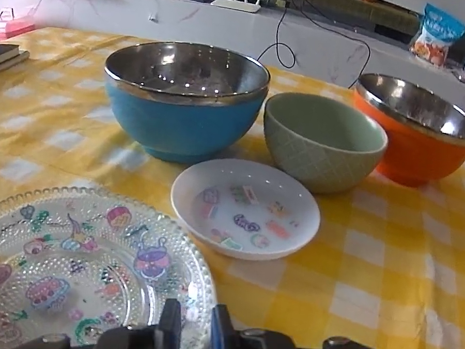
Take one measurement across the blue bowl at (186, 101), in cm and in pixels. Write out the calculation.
Physical span: about 10.7 cm
Edge pixels: (106, 90), (256, 113)
Span in the image = sqrt((256 - 106)^2 + (113 - 90)^2) = 152 px
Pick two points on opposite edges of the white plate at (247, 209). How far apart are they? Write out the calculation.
Physical span: about 9.6 cm
Edge pixels: (171, 189), (317, 230)
Span in the image = sqrt((317 - 171)^2 + (230 - 189)^2) = 152 px
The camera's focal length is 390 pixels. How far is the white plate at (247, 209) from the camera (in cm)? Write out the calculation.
Depth = focal length * physical span / span in the image = 390 * 9.6 / 152 = 24.6 cm
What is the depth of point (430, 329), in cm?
19.2
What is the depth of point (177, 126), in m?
0.251
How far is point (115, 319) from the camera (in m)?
0.166
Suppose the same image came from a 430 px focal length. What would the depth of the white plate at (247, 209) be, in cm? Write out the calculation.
Depth = focal length * physical span / span in the image = 430 * 9.6 / 152 = 27.2 cm
